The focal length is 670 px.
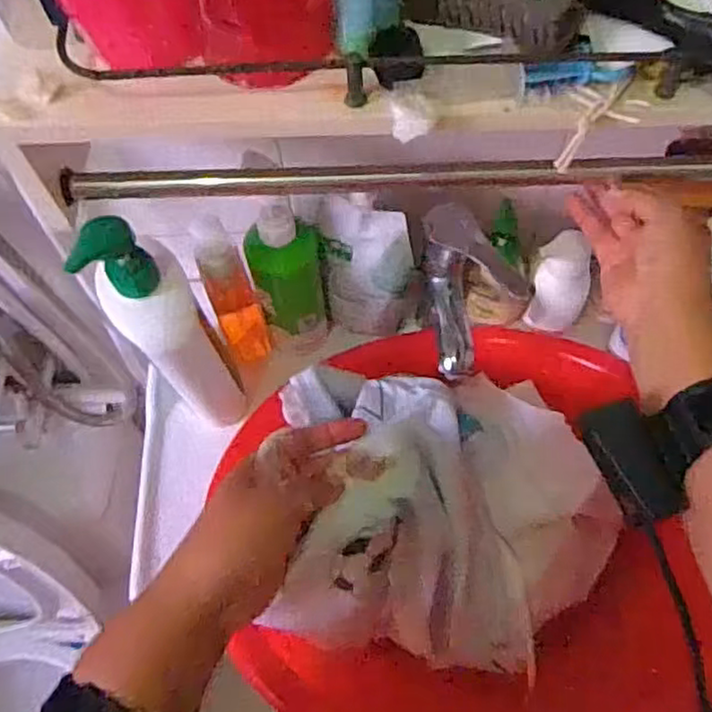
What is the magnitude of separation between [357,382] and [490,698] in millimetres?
285

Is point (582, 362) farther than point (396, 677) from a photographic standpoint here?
Yes

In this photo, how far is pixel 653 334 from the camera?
40.4cm

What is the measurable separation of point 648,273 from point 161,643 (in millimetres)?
347

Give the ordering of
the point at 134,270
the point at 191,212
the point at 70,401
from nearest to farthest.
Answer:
the point at 134,270, the point at 191,212, the point at 70,401

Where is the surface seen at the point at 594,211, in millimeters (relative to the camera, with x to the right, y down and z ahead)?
(181, -110, 494)

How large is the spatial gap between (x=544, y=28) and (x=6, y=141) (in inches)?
12.08

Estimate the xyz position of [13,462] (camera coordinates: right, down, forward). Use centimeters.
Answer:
(-42.8, 13.2, 88.2)

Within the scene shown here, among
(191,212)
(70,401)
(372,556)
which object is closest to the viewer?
(372,556)

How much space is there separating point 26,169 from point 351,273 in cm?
28.3

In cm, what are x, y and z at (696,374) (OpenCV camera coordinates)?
(19.8, 1.1, 38.0)

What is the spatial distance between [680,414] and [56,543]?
0.808 metres

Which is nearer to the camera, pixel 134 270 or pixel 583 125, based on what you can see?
pixel 583 125

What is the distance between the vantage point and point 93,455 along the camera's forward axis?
2.968 feet

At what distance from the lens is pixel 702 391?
1.224 ft

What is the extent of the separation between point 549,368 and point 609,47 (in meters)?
0.342

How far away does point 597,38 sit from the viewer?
38.0 cm

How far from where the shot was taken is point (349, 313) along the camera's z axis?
656 mm

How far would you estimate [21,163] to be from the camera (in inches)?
15.75

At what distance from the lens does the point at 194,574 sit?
0.355 meters

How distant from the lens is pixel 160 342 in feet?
1.724

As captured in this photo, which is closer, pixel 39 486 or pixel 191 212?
pixel 191 212

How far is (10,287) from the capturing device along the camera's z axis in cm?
70.9
